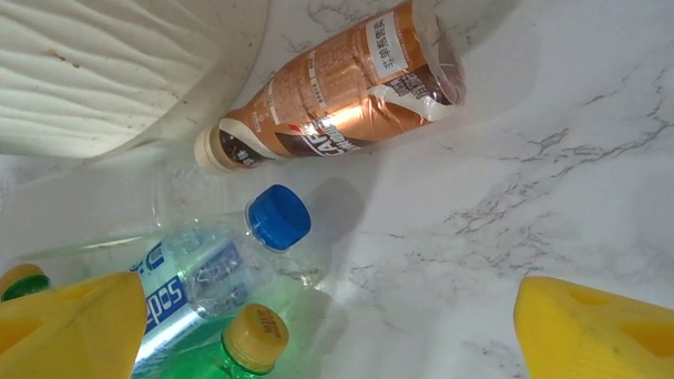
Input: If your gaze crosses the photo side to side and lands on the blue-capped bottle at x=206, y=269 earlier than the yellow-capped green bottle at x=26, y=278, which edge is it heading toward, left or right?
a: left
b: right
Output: a
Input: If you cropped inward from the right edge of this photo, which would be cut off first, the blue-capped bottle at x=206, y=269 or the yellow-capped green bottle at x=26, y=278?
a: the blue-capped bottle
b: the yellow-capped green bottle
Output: a
